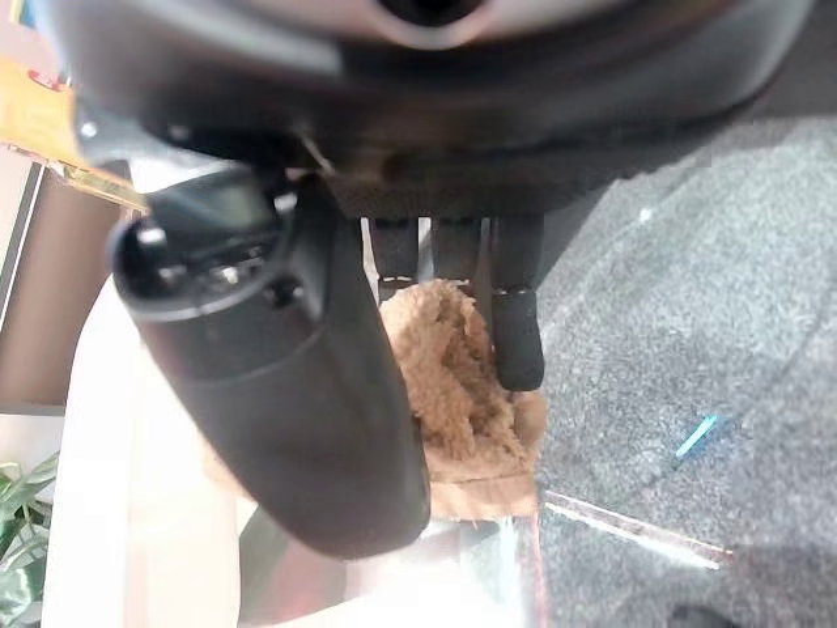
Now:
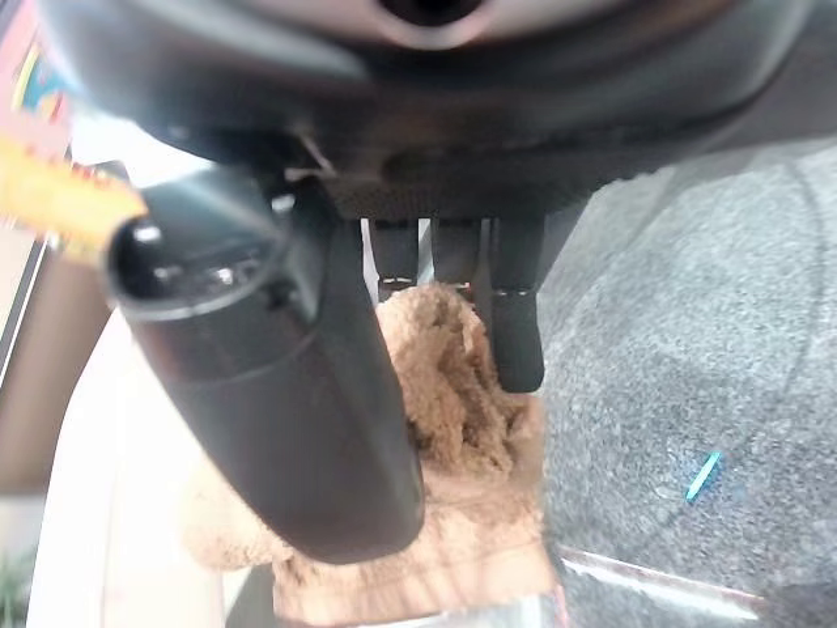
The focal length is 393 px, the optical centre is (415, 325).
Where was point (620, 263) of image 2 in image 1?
[639, 230]
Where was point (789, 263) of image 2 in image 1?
[810, 245]
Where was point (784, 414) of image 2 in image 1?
[778, 394]
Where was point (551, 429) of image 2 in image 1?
[549, 390]
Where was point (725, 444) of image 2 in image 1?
[716, 417]
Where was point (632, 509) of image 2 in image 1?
[617, 468]
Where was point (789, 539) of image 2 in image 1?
[763, 509]
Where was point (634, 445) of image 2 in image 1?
[628, 411]
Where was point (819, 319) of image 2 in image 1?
[830, 306]
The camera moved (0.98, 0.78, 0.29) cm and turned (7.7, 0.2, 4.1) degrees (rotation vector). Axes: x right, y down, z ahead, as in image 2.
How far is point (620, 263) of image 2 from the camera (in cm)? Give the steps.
Match in image 1: (639, 230)
Lens distortion: small
With the camera's turn undone = (639, 230) rotated by (-7.7, -0.2, -4.1) degrees = (626, 269)
Shift in x = 626 - 620 = 6 px, too small to triangulate
Depth by eye ~ 47.8 cm
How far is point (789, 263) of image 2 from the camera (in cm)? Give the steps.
Match in image 1: (810, 245)
Lens distortion: small
With the camera's turn undone = (810, 245) rotated by (-7.7, -0.2, -4.1) degrees = (794, 272)
Shift in y = 272 - 263 = 9 px, too small to triangulate
Depth by eye ~ 37.0 cm
